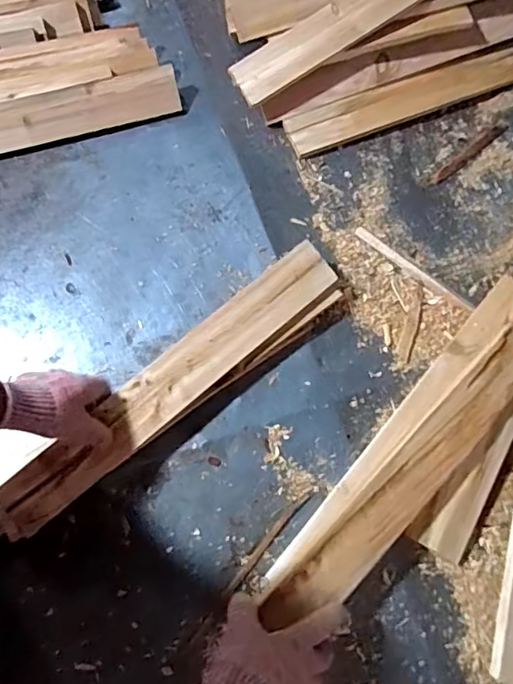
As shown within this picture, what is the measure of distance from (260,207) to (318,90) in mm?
204

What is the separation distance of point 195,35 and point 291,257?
47.1 cm

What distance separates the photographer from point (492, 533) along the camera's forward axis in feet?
2.18

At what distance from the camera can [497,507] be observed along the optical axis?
67.4 centimetres

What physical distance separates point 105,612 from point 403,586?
0.35 m

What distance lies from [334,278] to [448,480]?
11.15 inches

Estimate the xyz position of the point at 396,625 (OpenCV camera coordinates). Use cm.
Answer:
(16.0, 32.3, 62.8)

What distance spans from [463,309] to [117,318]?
471 mm

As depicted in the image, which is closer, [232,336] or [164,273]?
[232,336]

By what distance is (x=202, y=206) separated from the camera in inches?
30.30

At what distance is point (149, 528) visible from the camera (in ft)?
2.11

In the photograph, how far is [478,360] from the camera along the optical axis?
0.65 meters

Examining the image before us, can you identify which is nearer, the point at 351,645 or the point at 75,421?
the point at 75,421

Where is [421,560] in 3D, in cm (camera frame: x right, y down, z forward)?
(19.5, 25.7, 64.8)

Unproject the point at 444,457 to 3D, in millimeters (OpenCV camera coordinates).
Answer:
(216, 131, 626)

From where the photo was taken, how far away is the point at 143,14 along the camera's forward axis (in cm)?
85.4

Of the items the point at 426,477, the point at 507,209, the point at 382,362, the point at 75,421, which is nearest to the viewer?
the point at 75,421

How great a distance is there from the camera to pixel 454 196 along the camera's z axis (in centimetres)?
79.2

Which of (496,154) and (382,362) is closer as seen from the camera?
(382,362)

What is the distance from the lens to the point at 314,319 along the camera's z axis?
72.1cm

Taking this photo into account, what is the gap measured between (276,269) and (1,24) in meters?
0.59

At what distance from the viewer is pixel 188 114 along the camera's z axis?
0.80m

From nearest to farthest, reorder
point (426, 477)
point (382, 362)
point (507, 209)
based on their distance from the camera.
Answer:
point (426, 477) → point (382, 362) → point (507, 209)
